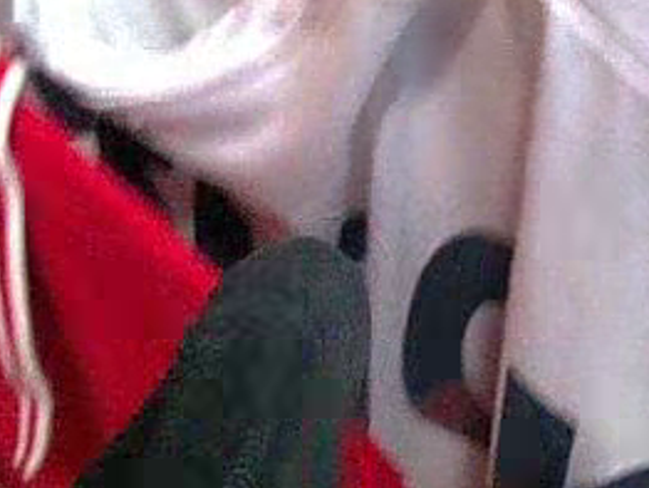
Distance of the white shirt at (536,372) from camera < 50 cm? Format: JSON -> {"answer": true}
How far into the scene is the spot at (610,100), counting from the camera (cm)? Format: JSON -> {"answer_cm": 19.7}
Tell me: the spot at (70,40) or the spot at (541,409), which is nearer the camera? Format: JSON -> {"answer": "spot at (541,409)"}
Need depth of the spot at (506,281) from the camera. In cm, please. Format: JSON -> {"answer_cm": 24.6}
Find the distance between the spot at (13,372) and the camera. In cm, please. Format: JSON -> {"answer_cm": 25.2}
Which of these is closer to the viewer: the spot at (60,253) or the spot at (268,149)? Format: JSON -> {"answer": "spot at (60,253)"}
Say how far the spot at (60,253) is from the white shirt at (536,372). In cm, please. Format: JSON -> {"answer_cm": 10.9}
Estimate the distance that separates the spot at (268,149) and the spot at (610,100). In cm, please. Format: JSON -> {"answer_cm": 9.7}
